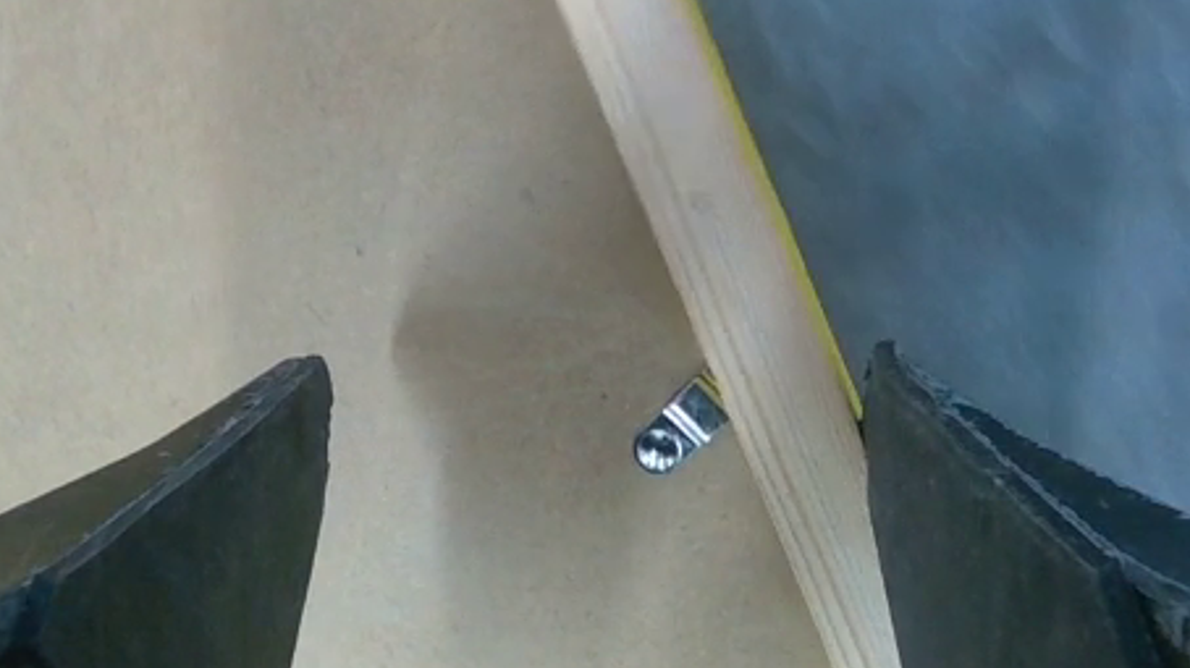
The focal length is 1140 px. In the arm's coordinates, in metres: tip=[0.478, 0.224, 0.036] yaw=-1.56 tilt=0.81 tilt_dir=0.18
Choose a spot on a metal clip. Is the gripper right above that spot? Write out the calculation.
Metal clip: at (688, 420)
Spot straight below the gripper: (617, 351)
Gap right in the picture ≈ 0.011 m
Gap up in the picture ≈ -0.010 m
Picture right, in the arm's axes = (cos(yaw), sin(yaw)) = (cos(-1.56), sin(-1.56)) = (0.011, -1.000)
Picture up, in the arm's axes = (-sin(yaw), cos(yaw)) = (1.000, 0.011)
Move = gap right × picture right + gap up × picture up = 0.011 × (0.011, -1.000) + (-0.010) × (1.000, 0.011) = (-0.010, -0.011) m
Target = tip + move = (0.478, 0.224) + (-0.010, -0.011) = (0.468, 0.213) m
Distance to move = √((-0.010)² + (-0.011)²) = 0.015 m
Lined up (within 0.02 m)? 0.015 < 0.02, so yes
